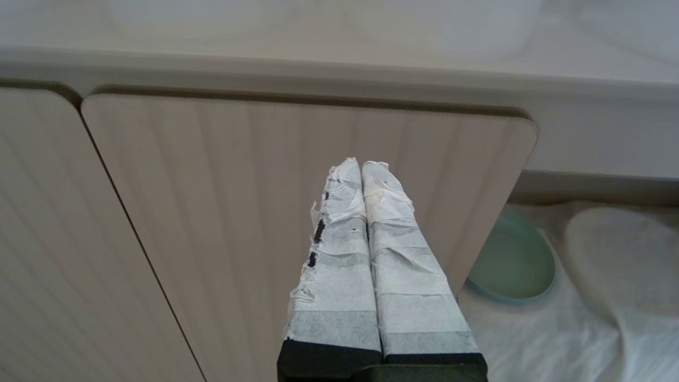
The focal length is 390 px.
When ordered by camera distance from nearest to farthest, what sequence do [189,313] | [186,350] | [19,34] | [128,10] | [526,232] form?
[19,34] → [128,10] → [189,313] → [186,350] → [526,232]

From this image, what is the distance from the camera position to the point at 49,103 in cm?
32.4

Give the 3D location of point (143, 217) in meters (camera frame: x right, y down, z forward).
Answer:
(-0.214, 0.029, 0.417)

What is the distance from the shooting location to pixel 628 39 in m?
0.372

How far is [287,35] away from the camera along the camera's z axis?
33.2cm

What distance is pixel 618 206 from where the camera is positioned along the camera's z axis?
2.717 ft

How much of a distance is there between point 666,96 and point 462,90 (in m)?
0.162

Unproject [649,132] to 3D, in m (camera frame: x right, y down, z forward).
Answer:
(0.271, -0.051, 0.347)

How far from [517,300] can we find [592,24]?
0.417m

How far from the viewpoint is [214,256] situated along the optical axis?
18.23 inches

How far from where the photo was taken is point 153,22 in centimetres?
33.8

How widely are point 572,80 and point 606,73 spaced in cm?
3.3

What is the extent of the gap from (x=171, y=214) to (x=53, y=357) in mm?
539

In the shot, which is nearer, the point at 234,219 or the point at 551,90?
the point at 551,90

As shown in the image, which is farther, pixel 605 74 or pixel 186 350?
pixel 186 350

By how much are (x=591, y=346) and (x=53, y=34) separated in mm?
833

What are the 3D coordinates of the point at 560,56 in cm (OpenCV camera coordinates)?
(18.6, -11.4, 33.4)

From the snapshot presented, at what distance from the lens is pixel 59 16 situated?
0.338 m

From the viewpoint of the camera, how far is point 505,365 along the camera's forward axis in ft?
2.296

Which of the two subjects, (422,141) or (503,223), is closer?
(422,141)

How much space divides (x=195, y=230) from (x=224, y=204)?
6.0 centimetres

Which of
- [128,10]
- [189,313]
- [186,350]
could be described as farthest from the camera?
[186,350]

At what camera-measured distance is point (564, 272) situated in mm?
702
